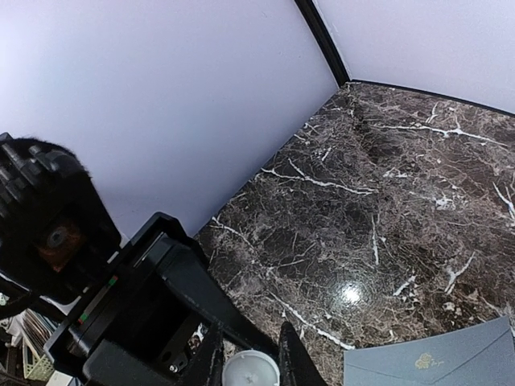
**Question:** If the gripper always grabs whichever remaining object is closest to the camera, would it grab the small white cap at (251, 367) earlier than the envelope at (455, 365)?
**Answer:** yes

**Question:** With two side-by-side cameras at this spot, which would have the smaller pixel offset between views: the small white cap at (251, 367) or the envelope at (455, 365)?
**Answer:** the envelope

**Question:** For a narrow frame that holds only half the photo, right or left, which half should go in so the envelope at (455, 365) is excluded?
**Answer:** left

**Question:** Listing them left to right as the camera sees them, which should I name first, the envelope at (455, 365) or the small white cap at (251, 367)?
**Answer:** the small white cap

